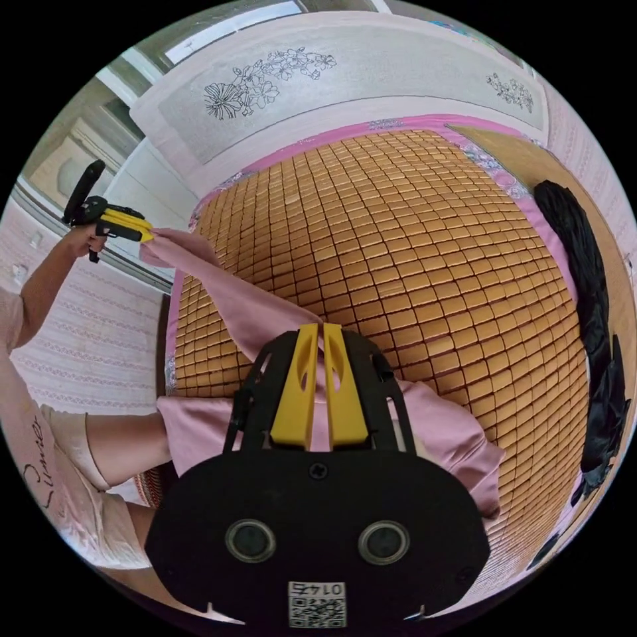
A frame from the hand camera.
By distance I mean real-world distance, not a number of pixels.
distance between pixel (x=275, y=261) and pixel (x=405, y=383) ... 284 mm.
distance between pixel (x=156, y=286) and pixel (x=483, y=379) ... 1993 mm.
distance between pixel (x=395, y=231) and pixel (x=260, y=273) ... 245 mm.
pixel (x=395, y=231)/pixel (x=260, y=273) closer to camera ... Pixel (x=395, y=231).
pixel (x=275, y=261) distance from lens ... 320 mm.
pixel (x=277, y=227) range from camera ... 346 mm.
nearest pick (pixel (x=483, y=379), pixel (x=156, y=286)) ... Pixel (x=483, y=379).
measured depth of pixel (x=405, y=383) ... 199 mm.
